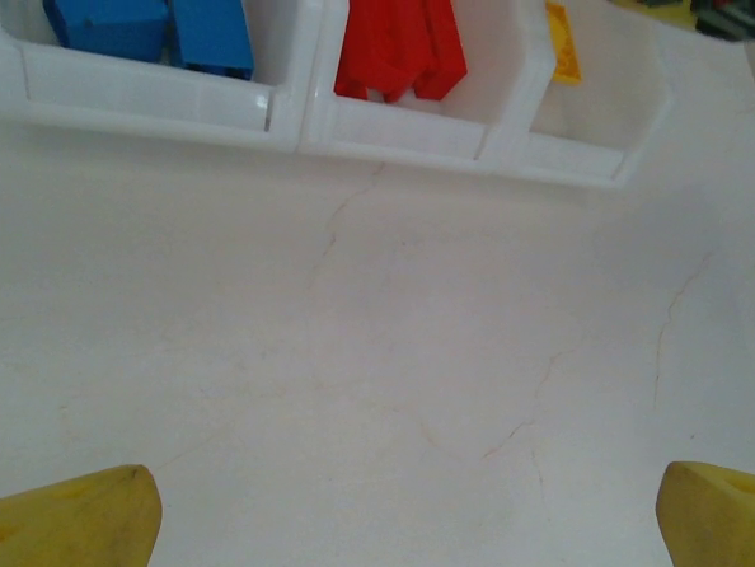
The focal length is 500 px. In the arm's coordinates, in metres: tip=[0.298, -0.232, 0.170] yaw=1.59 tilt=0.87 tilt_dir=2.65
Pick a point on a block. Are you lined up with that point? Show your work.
Block: pixel (120, 28)
Where the gripper would land if lowered vertically: (234, 468)
Error right in the picture ≈ -0.070 m
Error up in the picture ≈ 0.180 m
Picture right, in the arm's axes = (cos(yaw), sin(yaw)) = (cos(1.59), sin(1.59)) = (-0.019, 1.000)
Picture up, in the arm's axes = (-sin(yaw), cos(yaw)) = (-1.000, -0.019)
Move = error right × picture right + error up × picture up = -0.070 × (-0.019, 1.000) + 0.180 × (-1.000, -0.019) = (-0.179, -0.073) m
New position = tip + move = (0.298, -0.232) + (-0.179, -0.073) = (0.119, -0.305) m
Distance to move = √((-0.179)² + (-0.073)²) = 0.193 m
Lined up (within 0.02 m)? 0.193 ≥ 0.02, so no
